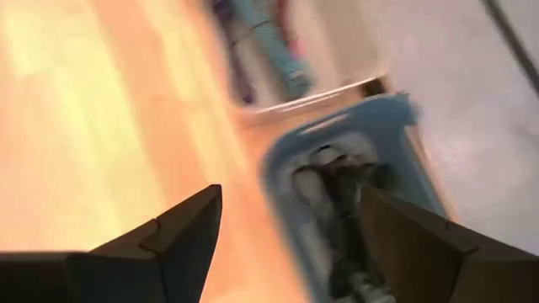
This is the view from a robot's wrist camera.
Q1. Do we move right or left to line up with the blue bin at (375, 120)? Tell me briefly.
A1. The blue bin? right.

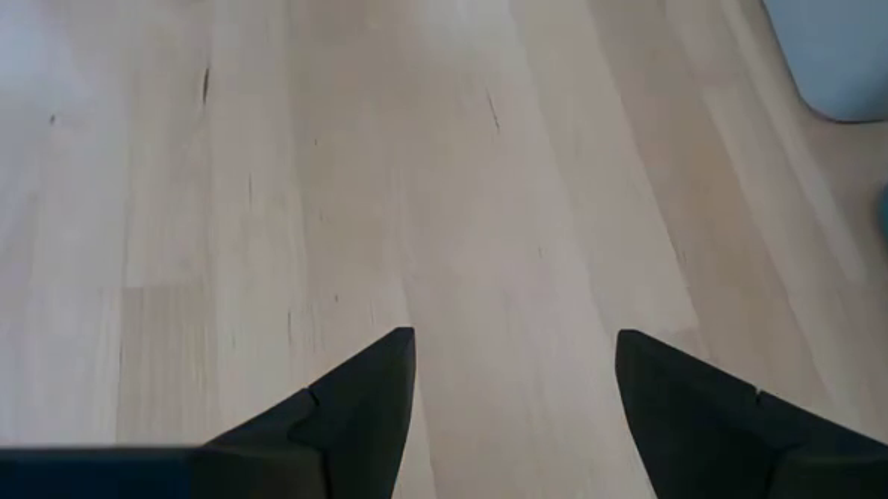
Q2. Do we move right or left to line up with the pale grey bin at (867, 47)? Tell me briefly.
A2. The pale grey bin? right.

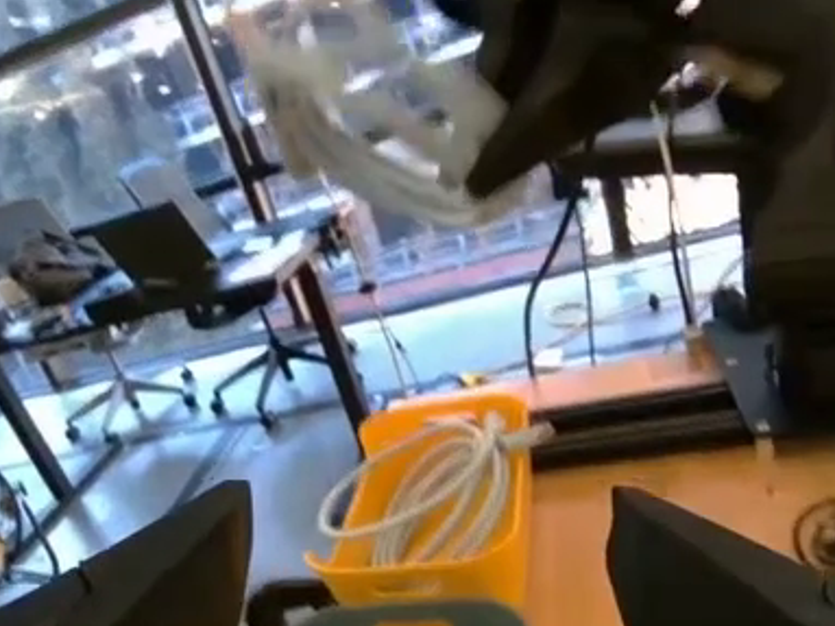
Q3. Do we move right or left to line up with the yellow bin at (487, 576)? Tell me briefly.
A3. The yellow bin? right.

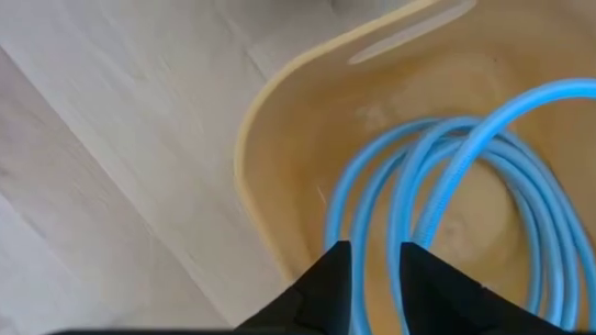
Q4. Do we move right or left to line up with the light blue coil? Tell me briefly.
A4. The light blue coil? right.

